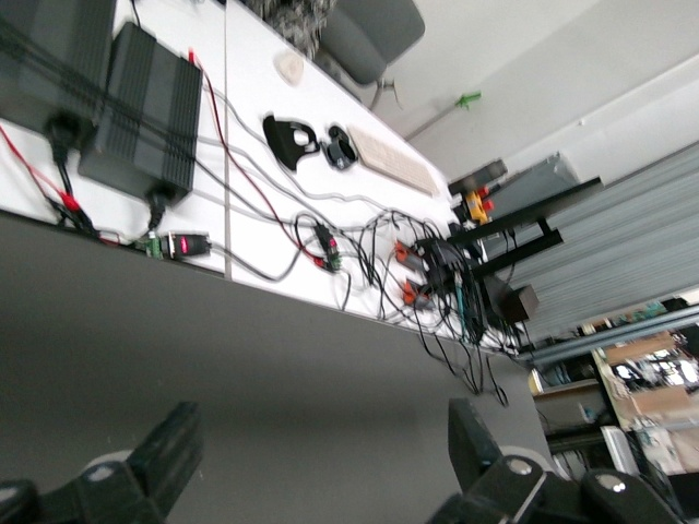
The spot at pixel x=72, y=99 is 0.054m above the tabletop.
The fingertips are 0.335m off the tabletop.
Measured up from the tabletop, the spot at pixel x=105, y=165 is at 0.035m.
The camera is 0.455m above the tabletop.
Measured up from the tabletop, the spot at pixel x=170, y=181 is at 0.053m.
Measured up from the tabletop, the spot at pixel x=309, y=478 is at 0.000m.
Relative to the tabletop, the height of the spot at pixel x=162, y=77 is 0.057m.
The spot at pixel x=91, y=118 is 0.055m above the tabletop.
